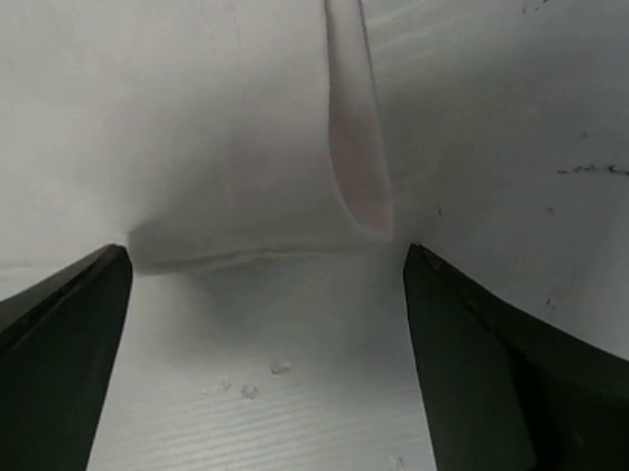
From the camera's point of view, is the spot at pixel x=479, y=108 or the spot at pixel x=336, y=279 farther away? -> The spot at pixel x=336, y=279.
Who is nearer to the camera, the spot at pixel x=482, y=153 or the spot at pixel x=162, y=253? -> The spot at pixel x=482, y=153.
Going by depth from the camera, is the spot at pixel x=276, y=440 the nearer one relative to the spot at pixel x=349, y=0? -> No.
